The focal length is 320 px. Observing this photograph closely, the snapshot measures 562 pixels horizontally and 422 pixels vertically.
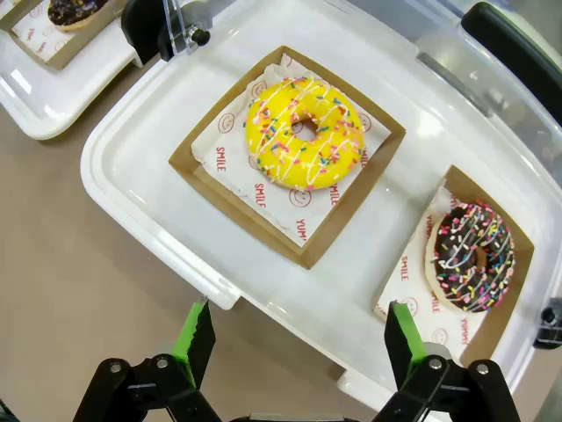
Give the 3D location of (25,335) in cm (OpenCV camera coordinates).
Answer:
(-24.0, 10.9, 21.3)

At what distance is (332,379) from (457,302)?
11.9cm

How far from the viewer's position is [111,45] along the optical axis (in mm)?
250

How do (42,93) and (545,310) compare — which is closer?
(545,310)

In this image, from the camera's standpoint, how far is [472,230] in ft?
0.72

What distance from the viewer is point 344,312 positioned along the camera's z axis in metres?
0.24

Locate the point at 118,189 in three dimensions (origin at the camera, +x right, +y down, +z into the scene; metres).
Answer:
(-0.130, -0.023, 0.231)

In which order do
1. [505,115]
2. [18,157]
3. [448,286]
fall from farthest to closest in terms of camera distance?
[505,115] > [18,157] > [448,286]

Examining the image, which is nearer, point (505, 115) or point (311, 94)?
point (311, 94)

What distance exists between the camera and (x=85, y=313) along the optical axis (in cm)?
22.5

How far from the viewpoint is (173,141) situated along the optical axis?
9.73 inches

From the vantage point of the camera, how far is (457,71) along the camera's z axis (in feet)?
0.86

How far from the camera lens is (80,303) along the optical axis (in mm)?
225

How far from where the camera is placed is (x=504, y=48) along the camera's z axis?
7.4 centimetres

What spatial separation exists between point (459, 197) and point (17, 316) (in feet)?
1.40

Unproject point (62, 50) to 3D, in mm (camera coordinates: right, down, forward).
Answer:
(-219, -168, 232)

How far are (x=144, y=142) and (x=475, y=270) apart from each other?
28.7 centimetres

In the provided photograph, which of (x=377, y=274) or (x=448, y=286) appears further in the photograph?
(x=377, y=274)

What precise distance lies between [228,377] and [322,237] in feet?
0.44

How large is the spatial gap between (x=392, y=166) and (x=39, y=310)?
1.129ft

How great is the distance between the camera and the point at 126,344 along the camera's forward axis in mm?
224

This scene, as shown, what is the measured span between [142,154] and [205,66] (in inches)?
3.86

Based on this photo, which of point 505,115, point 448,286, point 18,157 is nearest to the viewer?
point 448,286
